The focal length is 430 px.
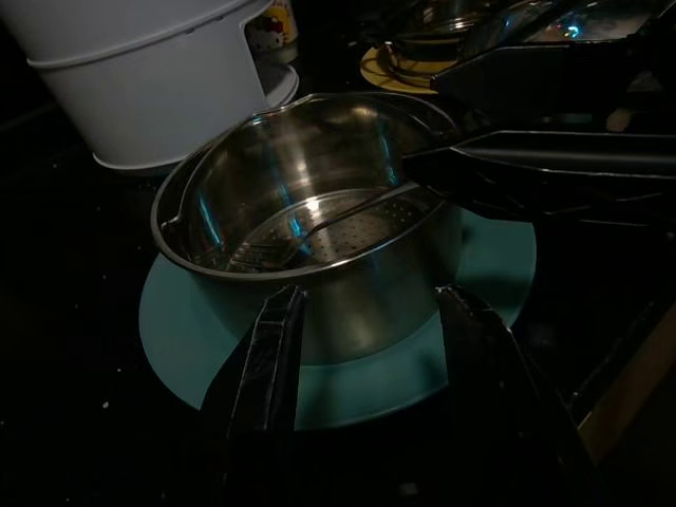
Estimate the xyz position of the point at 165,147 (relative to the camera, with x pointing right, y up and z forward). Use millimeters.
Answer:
(-159, 94, 387)

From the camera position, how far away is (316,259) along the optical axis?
0.226m

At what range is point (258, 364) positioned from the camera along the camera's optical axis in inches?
2.95

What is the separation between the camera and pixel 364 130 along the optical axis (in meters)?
0.243

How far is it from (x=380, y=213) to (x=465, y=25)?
0.289 m

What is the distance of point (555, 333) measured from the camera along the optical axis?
182 mm

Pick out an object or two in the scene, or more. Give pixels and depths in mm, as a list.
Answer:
- teal mat [349,391]: 170 mm

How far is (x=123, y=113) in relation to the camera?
1.204 ft

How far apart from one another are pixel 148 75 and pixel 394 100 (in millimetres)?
229

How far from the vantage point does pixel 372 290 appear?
15.6 centimetres

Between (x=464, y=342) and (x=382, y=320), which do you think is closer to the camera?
(x=464, y=342)

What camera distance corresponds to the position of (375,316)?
168 millimetres

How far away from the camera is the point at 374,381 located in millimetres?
170

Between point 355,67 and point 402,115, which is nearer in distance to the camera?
point 402,115

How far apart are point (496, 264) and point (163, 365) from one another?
0.160 metres

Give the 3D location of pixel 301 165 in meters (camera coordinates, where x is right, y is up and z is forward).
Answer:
(-0.023, 0.051, 0.257)

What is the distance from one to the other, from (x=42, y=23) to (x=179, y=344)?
28.6cm

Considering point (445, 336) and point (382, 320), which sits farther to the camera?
point (382, 320)
